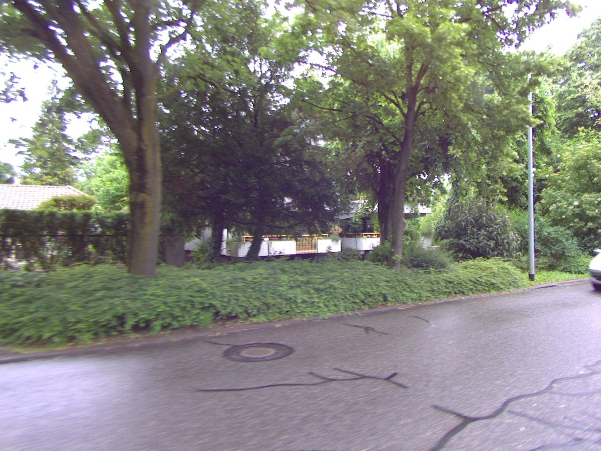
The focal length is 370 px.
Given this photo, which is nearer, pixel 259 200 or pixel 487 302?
pixel 487 302

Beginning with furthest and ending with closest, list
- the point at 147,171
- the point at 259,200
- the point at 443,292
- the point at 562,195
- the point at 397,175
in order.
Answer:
the point at 562,195, the point at 259,200, the point at 397,175, the point at 443,292, the point at 147,171

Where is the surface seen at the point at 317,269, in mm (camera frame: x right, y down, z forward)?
(407, 1011, 8868)

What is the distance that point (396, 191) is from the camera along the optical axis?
10.4 m

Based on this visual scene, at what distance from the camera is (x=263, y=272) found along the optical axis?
25.4ft

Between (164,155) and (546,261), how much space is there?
617 inches

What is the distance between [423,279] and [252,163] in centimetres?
585

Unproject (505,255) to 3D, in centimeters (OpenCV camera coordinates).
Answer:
(685, 95, 1213)

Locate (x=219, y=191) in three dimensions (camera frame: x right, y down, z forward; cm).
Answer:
(-263, -107, 1213)

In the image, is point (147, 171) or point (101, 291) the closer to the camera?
point (101, 291)

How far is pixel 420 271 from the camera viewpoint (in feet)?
35.6

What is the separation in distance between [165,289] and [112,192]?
62.3ft

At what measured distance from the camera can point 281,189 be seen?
12.2 metres

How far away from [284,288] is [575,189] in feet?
50.0

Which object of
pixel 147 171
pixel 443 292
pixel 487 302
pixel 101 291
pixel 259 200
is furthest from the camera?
pixel 259 200

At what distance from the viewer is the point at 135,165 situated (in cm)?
644

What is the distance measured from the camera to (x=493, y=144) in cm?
1025

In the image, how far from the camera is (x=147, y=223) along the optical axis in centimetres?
677

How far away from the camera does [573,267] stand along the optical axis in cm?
1426

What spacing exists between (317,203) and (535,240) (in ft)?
31.3

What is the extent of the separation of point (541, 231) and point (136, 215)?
15257mm

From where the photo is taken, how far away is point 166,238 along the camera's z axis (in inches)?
421

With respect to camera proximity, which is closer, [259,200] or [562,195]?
[259,200]
